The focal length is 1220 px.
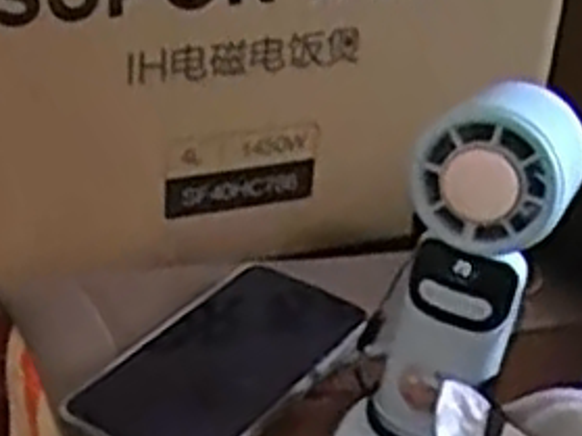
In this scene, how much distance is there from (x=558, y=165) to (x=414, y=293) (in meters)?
0.086

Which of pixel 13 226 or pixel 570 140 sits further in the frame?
pixel 13 226

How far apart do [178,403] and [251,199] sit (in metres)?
0.162

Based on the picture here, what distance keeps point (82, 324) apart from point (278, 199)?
0.203 m

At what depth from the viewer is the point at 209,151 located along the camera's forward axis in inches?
28.09

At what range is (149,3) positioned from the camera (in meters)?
0.654

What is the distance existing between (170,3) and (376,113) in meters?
0.160

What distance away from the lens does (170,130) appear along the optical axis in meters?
0.695

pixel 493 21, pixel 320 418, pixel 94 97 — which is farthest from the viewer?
pixel 493 21

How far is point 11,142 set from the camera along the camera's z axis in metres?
0.650

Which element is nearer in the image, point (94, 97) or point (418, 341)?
point (418, 341)

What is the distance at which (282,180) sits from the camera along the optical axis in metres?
0.744

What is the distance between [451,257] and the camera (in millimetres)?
514

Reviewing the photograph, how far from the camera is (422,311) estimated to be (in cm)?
52.3

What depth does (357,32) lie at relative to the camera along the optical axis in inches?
28.35

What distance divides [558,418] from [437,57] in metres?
0.307

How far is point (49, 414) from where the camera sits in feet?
1.781

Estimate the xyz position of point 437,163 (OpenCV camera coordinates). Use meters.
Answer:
(0.056, -0.021, 0.478)

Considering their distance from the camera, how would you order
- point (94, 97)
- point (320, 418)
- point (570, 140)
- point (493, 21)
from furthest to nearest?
1. point (493, 21)
2. point (94, 97)
3. point (320, 418)
4. point (570, 140)

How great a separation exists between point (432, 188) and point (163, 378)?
0.365 m

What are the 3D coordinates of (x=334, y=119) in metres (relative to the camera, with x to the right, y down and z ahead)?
(0.026, -0.059, 0.744)

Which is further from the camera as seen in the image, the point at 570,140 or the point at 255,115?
the point at 255,115

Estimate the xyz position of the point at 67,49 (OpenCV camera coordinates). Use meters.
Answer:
(-0.119, -0.090, 0.642)
